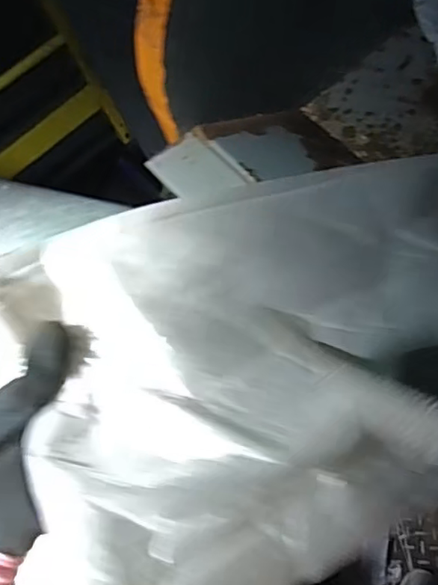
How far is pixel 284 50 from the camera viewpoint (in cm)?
78.7

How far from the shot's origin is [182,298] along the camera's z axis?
34.4 cm

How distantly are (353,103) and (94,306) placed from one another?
54.8cm

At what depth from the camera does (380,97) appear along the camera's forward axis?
751 millimetres

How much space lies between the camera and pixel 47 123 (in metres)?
1.644

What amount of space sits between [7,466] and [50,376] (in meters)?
0.048

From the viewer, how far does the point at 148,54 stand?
0.561 metres

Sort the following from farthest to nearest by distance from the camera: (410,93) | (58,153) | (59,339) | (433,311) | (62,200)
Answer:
1. (58,153)
2. (410,93)
3. (62,200)
4. (433,311)
5. (59,339)

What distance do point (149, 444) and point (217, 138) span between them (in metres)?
0.417

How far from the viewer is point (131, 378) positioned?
1.063 feet

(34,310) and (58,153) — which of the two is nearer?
(34,310)

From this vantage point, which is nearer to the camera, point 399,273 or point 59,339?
point 59,339

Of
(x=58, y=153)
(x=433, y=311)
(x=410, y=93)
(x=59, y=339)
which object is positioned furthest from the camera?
(x=58, y=153)

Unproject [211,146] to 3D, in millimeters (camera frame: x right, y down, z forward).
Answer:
(-4, -156, 635)

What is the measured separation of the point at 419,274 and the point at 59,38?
135.9cm

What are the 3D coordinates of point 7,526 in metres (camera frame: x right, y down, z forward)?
(-0.105, 0.119, 0.309)

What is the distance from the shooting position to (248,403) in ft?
1.057

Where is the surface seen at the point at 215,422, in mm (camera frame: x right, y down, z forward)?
(0, 70, 310)

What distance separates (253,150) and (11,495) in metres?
0.446

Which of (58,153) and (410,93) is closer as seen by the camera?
(410,93)

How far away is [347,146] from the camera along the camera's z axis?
28.27 inches

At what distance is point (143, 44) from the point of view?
559mm

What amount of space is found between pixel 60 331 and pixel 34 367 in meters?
0.025
